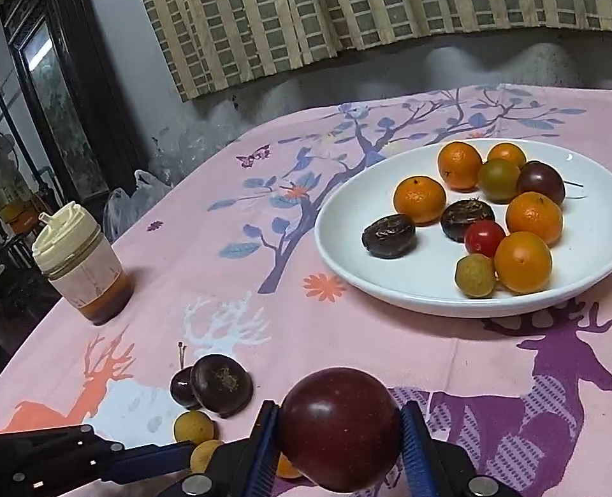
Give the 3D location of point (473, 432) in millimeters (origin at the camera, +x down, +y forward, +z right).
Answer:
(87, 162, 81)

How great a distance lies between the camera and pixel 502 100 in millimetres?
501

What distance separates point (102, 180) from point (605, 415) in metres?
1.798

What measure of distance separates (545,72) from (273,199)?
85.4cm

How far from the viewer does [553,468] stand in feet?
0.429

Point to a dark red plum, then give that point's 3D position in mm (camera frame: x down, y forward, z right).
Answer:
[339,426], at (49, 101, 9)

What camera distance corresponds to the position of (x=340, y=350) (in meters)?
0.239

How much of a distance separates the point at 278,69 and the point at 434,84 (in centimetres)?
42.9

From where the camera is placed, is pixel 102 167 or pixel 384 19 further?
pixel 102 167

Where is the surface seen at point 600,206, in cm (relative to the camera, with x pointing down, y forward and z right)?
(-4.4, 24.9, 23.1)

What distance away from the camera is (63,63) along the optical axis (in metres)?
1.257

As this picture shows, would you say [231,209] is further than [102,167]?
No

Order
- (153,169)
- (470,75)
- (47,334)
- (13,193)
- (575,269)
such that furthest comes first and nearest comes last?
(13,193), (153,169), (470,75), (47,334), (575,269)

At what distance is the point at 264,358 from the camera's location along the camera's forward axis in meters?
0.257

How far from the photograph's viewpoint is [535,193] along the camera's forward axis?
249 mm

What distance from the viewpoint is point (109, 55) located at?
140.1cm

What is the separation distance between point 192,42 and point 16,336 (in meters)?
2.424

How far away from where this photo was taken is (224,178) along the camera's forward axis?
0.601m
